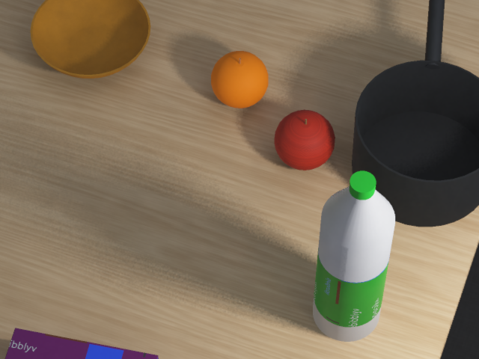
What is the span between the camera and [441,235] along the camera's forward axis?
2.125 meters

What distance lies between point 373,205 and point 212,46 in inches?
22.31

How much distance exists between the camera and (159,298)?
2.068 metres

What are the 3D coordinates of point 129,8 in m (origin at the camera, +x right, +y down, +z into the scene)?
(-0.162, -0.251, 2.306)

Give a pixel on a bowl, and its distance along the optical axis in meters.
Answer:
[90,35], 2.306 meters

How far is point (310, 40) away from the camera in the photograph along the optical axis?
2.308m

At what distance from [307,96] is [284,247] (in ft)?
0.841

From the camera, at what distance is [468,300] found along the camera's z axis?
9.692 feet

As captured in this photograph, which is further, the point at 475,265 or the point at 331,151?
the point at 475,265

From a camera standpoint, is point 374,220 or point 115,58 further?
point 115,58

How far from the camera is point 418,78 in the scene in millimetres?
2172

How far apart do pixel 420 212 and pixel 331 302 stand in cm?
21.6

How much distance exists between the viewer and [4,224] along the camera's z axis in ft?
6.990

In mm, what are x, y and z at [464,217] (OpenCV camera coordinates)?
(307, 52, 2140)

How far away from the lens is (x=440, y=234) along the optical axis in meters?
2.125

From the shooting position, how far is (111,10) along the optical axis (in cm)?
231.8

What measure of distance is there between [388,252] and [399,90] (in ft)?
1.192

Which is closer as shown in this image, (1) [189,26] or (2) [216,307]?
(2) [216,307]
